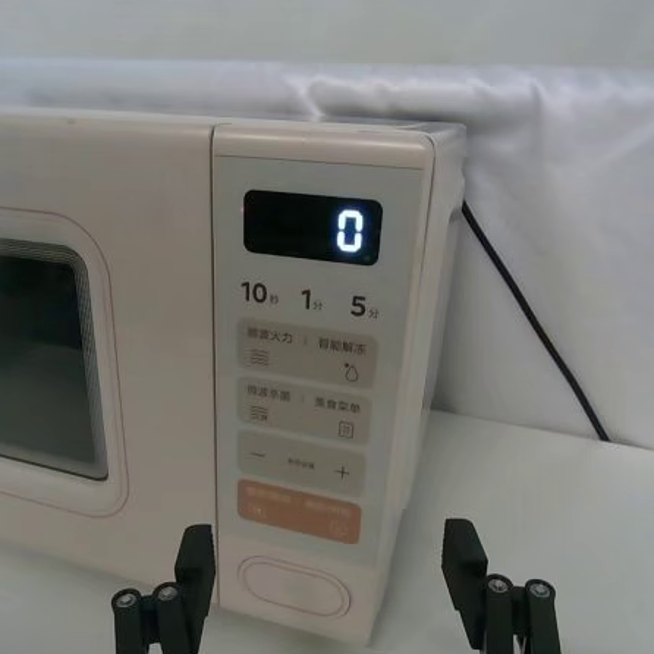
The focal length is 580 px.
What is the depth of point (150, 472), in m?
0.286
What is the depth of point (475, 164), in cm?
45.9
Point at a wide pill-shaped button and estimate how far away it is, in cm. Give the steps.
Location: (295, 584)
Endpoints: (238, 572), (349, 600)
Apparent size = √((349 - 238)² + (600 - 572)²) = 114 px
Physical size ≈ 5.7 cm
Distance from the camera = focal length · physical size / apparent size = 580 · 5.7 / 114 = 29.0 cm
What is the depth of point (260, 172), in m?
0.213
